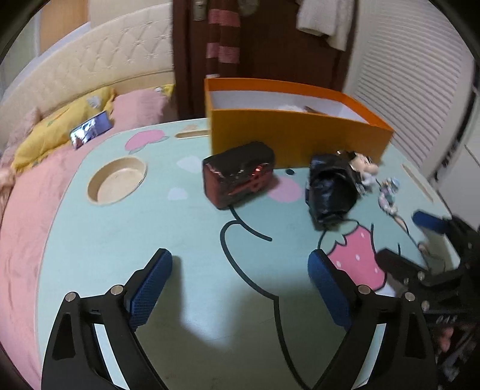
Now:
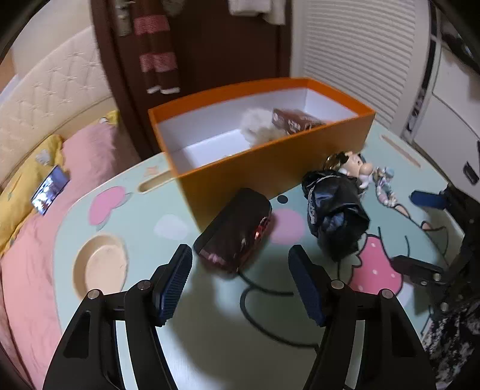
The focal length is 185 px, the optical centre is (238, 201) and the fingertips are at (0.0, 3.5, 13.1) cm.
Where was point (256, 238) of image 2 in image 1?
[253, 177]
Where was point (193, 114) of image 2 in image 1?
[241, 93]
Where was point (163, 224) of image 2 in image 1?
[185, 161]
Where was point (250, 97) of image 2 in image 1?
[292, 95]
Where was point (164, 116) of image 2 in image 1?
[217, 87]
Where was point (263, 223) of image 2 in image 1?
[263, 167]
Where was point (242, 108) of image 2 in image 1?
[282, 101]
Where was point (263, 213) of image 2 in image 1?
[265, 159]
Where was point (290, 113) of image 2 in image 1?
[318, 111]
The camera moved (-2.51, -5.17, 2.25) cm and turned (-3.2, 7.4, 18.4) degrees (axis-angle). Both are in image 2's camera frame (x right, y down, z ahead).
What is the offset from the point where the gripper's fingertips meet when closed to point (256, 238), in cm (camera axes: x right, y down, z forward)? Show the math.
Same point in image 1: (253, 177)
Lens distortion: small
Without the rotation = (253, 177) rotated by (3.2, -7.4, -18.4) degrees = (219, 167)
Disparity in y = 167 − 238 = -71 px
Pixels from centre = 167 − 201 = -34 px
Depth = (focal length × move down − pixels from centre × move ahead) / disparity = (185 × (-5.17) − (-34) × 2.25) / (-71) = (-956.45 − (-76.5)) / (-71) = -879.95 / (-71) = 12.4 cm
Right of the camera = (x − centre x) × depth / focal length = (256 − 238) × 12.4 / 185 = 1.2 cm
Down from the camera = (y − centre y) × depth / focal length = (238 − 201) × 12.4 / 185 = 2.5 cm
From the fingertips = (right, down, depth) − fingertips = (1.2, 2.5, 12.4) − (0.0, 3.5, 13.1) = (1.2, -1.0, -0.7) cm
Is that point where the fingertips would close? maybe
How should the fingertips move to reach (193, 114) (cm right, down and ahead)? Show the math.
Same point in image 1: (241, 93)
Lens distortion: too large to triangulate
Depth by eye ≈ 19.7 cm
Right of the camera ≈ -5.3 cm
Down from the camera ≈ -10.2 cm
From the fingertips = (right, down, depth) − fingertips = (-5.3, -10.2, 19.7) − (0.0, 3.5, 13.1) = (-5.3, -13.7, 6.6) cm
Is that point where the fingertips would close? no
